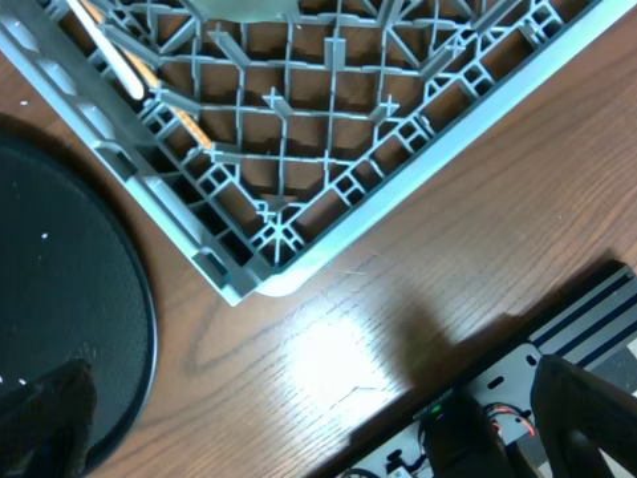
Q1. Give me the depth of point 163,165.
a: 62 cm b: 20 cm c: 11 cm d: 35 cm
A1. d

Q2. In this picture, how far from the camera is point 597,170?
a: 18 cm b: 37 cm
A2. b

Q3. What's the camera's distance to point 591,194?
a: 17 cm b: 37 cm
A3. b

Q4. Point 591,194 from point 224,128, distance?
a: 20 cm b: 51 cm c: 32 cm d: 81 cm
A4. c

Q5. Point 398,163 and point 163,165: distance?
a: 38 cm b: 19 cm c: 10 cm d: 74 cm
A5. b

